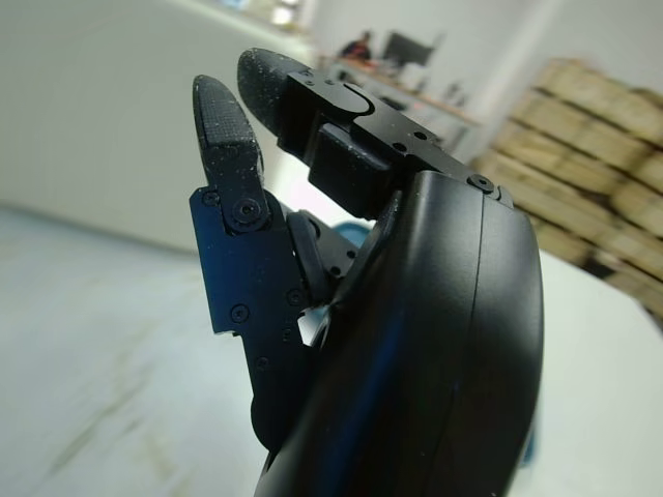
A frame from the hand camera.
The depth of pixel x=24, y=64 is 0.118 m.
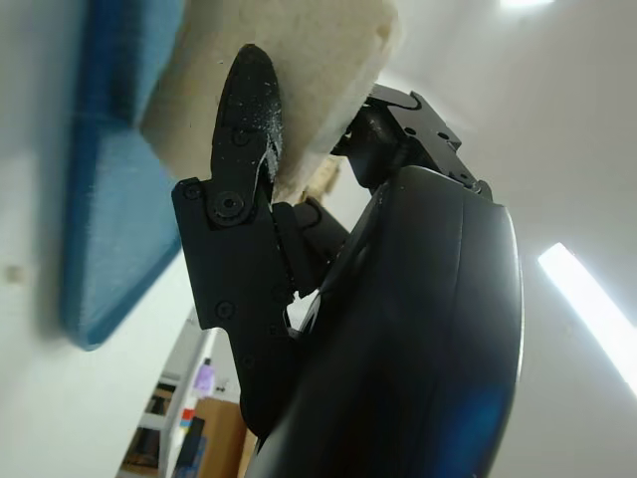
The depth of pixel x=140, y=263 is 0.229 m.
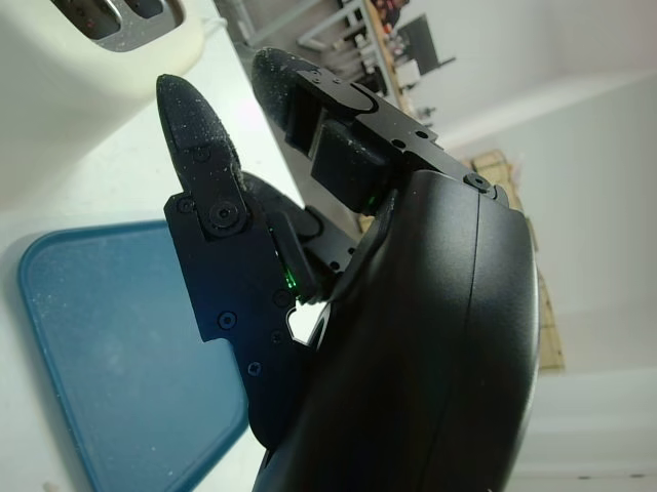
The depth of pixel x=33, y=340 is 0.209 m.
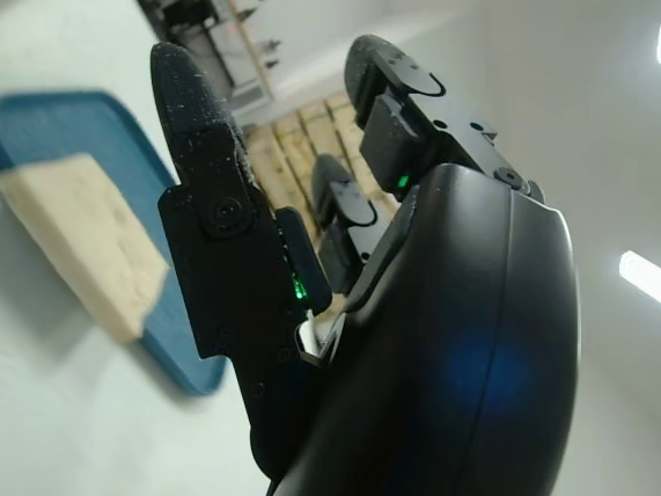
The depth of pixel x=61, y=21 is 0.270 m.
